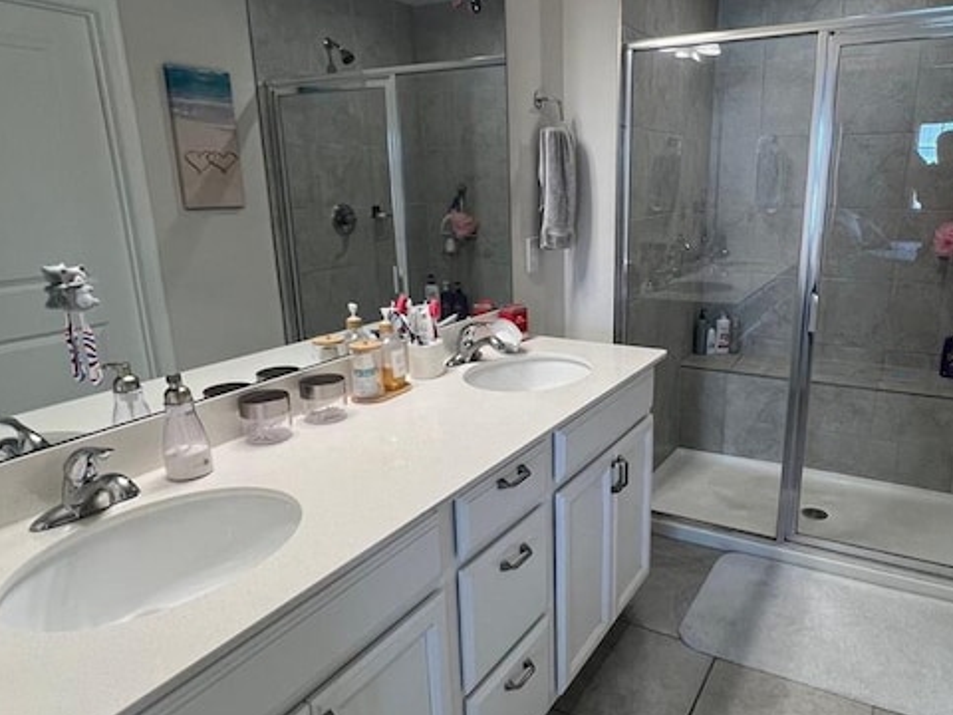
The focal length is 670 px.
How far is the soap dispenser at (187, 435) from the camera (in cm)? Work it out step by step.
Edges: (177, 374), (190, 482)
Physical size ≈ 19.7 cm
Apparent size = √((190 - 177)² + (482 - 374)²) = 109 px
Depth = focal length · physical size / apparent size = 670 · 19.7 / 109 = 121.1 cm
